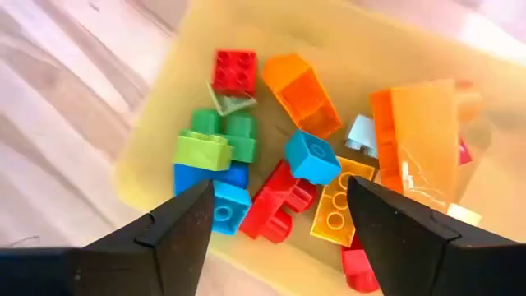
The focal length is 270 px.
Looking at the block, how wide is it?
The block: about 4.5cm.
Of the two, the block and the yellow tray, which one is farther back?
The yellow tray, I'd say.
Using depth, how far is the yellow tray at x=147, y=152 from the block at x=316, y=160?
About 16.6cm apart.
